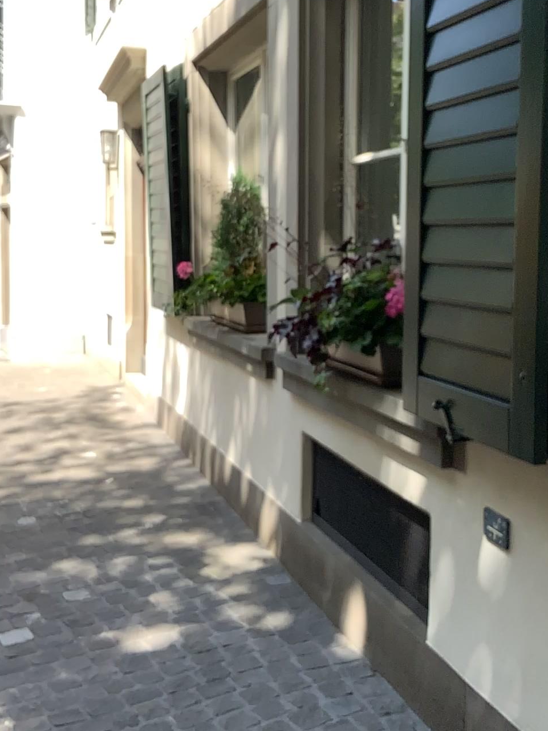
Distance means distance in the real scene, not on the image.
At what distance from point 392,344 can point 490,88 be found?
0.96 m

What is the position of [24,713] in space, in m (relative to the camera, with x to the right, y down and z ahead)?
(-0.73, 1.01, 2.80)

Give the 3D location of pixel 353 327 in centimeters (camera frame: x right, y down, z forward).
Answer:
(25, -12, 289)

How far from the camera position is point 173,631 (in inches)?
130

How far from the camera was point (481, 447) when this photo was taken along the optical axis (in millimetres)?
2296

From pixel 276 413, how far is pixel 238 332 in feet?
2.33

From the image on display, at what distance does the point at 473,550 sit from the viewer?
2369 millimetres

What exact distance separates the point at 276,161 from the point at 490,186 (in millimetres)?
1766

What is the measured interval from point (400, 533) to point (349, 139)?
155 centimetres

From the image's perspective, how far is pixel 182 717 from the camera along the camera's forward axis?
2.74m

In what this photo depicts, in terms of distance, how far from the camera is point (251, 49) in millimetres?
4605

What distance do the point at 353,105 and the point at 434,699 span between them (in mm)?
2128

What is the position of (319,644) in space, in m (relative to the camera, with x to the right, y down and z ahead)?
(0.15, 0.93, 3.19)

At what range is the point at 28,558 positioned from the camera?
4.06 m

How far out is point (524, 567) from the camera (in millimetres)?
2139

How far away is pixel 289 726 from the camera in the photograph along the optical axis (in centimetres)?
267

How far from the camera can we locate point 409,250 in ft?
7.85
